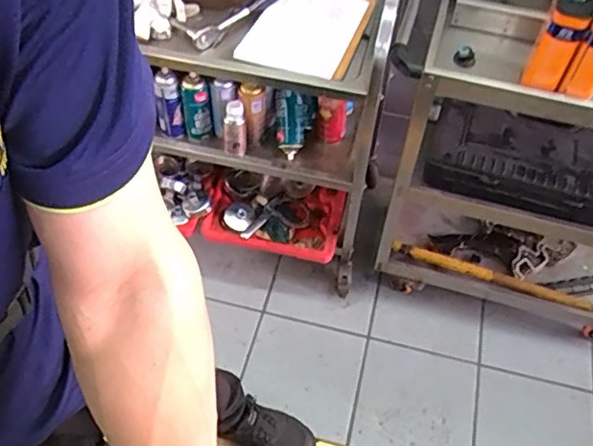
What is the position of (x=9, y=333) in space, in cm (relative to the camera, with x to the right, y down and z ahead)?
(-24.0, 9.2, 47.7)

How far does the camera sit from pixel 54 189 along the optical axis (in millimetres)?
284

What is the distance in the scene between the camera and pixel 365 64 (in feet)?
3.877

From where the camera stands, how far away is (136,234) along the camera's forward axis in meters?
0.326

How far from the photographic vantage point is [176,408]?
1.262 feet

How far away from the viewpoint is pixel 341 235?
4.996 ft

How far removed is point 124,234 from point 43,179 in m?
0.054

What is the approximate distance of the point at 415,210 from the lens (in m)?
1.740

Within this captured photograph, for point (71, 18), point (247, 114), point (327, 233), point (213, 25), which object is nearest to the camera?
point (71, 18)

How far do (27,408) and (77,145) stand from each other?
0.392 meters

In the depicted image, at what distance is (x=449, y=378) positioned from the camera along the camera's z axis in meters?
1.560

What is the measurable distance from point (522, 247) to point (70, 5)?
62.27 inches

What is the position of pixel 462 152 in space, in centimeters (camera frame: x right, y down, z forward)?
(38.5, -16.3, 131.8)

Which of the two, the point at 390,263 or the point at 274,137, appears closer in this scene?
the point at 274,137

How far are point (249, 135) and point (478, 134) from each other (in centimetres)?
54.1

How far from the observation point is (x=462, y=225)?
1697 mm

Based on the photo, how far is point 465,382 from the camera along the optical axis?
61.46 inches

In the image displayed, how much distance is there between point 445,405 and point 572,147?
0.728m

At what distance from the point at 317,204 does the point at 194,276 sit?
1.238 metres

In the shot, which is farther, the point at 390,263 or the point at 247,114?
the point at 390,263

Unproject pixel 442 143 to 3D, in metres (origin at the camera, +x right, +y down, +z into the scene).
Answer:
(0.342, -0.185, 1.332)

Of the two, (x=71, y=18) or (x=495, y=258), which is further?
(x=495, y=258)

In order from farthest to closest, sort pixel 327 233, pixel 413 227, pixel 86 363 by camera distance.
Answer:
pixel 413 227
pixel 327 233
pixel 86 363
